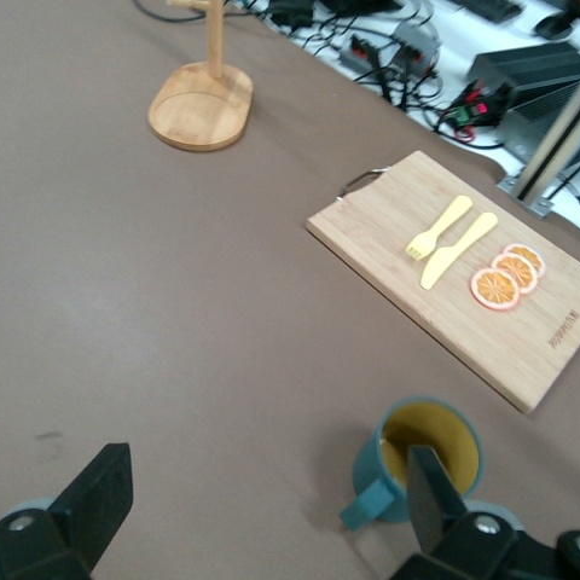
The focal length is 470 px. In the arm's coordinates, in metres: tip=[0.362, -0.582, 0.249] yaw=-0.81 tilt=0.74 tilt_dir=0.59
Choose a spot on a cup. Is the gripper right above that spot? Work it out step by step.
Cup: at (419, 419)
Spot straight below the gripper: (239, 565)
Gap right in the image ≈ 0.141 m
Gap up in the image ≈ 0.099 m
Image right, in the arm's axes = (cos(yaw), sin(yaw)) = (cos(-0.81), sin(-0.81)) = (0.689, -0.724)
Image up, in the arm's axes = (-sin(yaw), cos(yaw)) = (0.724, 0.689)
Move = gap right · image right + gap up · image up = 0.141 · (0.689, -0.724) + 0.099 · (0.724, 0.689) = (0.169, -0.034) m
New position = tip + move = (0.362, -0.582) + (0.169, -0.034) = (0.531, -0.616) m
Length of the move = √(0.169² + (-0.034)²) = 0.172 m
Lined up (within 0.02 m)? 0.172 ≥ 0.02, so no
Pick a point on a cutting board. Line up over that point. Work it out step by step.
Cutting board: at (518, 347)
Spot straight below the gripper: (239, 565)
Gap right in the image ≈ 0.293 m
Gap up in the image ≈ 0.209 m
Image right, in the arm's axes = (cos(yaw), sin(yaw)) = (cos(-0.81), sin(-0.81)) = (0.689, -0.724)
Image up, in the arm's axes = (-sin(yaw), cos(yaw)) = (0.724, 0.689)
Move = gap right · image right + gap up · image up = 0.293 · (0.689, -0.724) + 0.209 · (0.724, 0.689) = (0.353, -0.068) m
New position = tip + move = (0.362, -0.582) + (0.353, -0.068) = (0.715, -0.650) m
Length of the move = √(0.353² + (-0.068)²) = 0.359 m
Lined up to begin with (within 0.02 m)? 0.359 ≥ 0.02, so no
